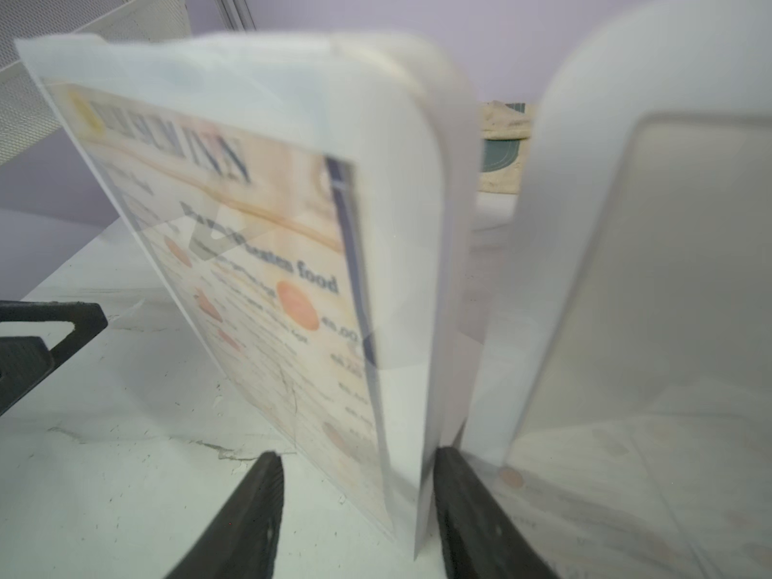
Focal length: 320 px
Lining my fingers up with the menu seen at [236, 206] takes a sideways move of 0.03 m left.
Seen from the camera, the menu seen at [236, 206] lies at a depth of 0.07 m.
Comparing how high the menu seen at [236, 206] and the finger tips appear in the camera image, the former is higher.
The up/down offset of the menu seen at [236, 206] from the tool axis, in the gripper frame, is 0.07 m up.
